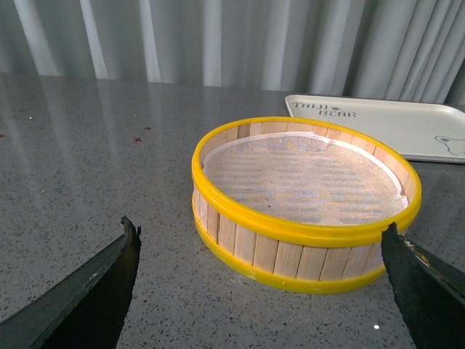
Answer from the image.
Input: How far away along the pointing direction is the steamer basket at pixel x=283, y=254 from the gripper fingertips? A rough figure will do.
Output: The steamer basket at pixel x=283, y=254 is 8 centimeters ahead.
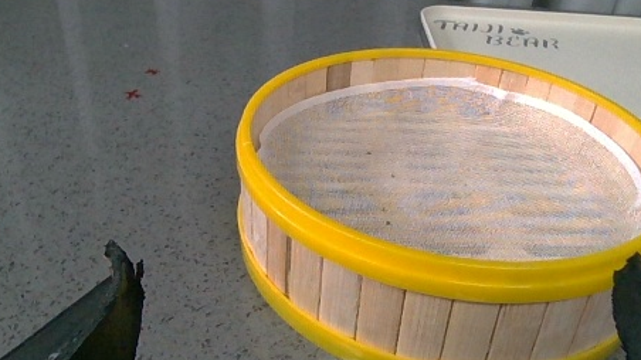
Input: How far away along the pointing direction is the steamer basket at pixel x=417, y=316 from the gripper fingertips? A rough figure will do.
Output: The steamer basket at pixel x=417, y=316 is 8 centimeters ahead.
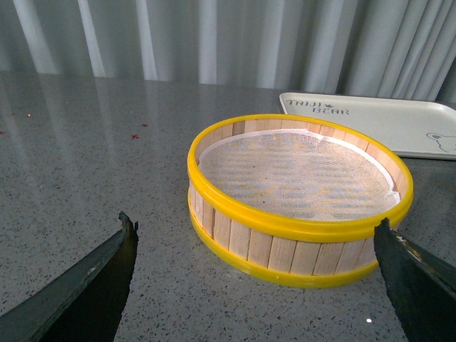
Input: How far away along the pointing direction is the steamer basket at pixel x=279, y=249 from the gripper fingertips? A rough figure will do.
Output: The steamer basket at pixel x=279, y=249 is 8 centimeters ahead.
